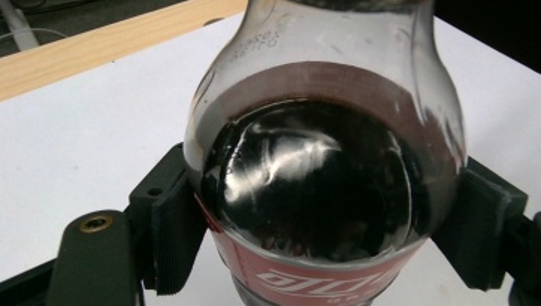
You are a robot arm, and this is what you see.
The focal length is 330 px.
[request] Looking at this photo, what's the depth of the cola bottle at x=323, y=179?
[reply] Around 6.5 cm
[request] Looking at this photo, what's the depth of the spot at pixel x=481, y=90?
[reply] Around 35.4 cm
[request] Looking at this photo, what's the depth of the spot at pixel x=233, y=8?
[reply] Around 45.6 cm
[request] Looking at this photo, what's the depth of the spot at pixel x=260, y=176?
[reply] Around 6.7 cm
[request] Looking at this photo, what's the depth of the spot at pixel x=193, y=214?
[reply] Around 8.9 cm
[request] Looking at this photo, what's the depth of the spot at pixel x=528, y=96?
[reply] Around 35.1 cm
